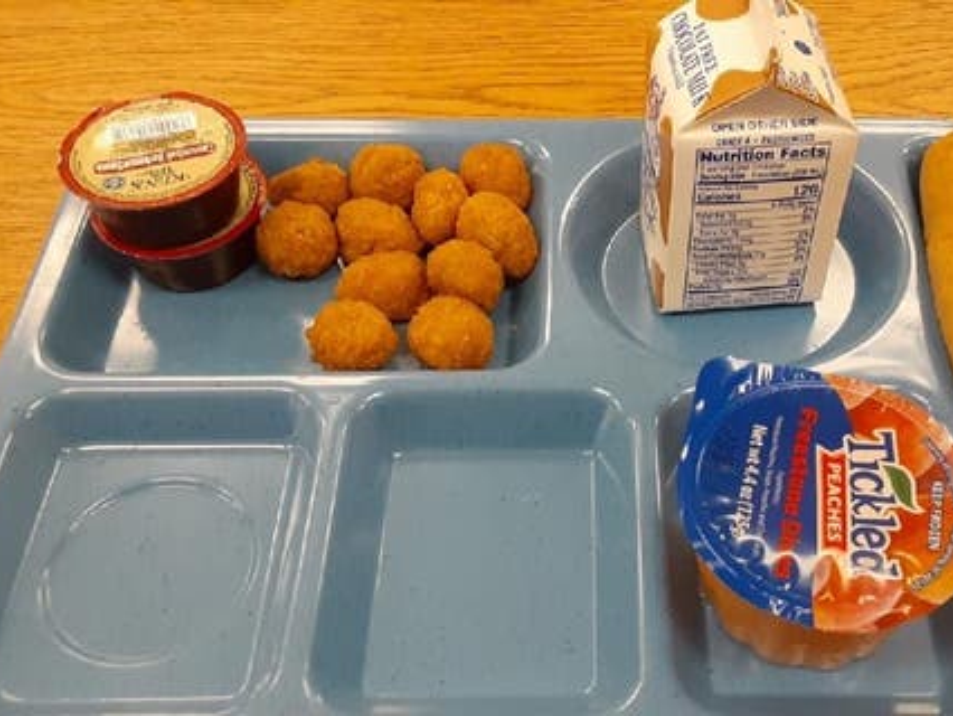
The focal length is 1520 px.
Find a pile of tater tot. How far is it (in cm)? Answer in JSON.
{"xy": [403, 251], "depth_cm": 61.1}
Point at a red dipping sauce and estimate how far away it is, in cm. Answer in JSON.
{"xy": [157, 168], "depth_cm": 57.7}
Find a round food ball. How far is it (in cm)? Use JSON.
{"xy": [352, 336], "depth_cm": 57.0}
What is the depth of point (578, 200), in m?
0.620
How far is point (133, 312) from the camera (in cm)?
61.1
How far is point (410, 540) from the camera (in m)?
0.544
